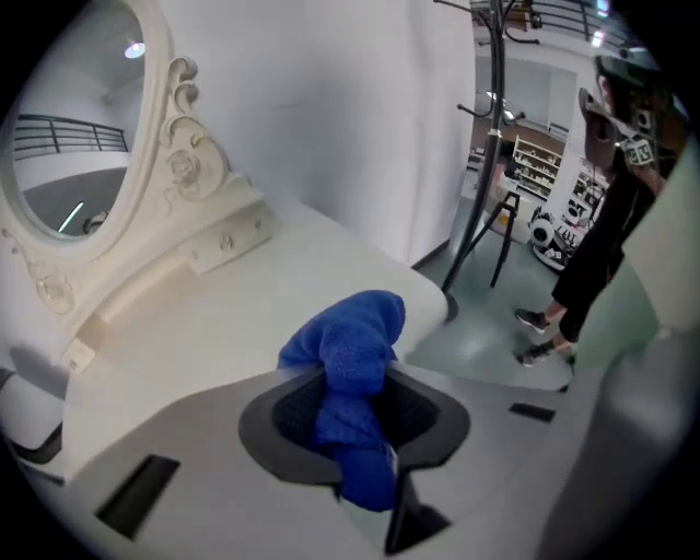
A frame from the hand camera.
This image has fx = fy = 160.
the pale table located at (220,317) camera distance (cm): 19.6
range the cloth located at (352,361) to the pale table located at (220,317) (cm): 21.5
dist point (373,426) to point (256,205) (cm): 33.3
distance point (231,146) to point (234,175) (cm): 7.5
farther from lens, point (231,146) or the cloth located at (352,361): point (231,146)
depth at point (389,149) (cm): 52.3
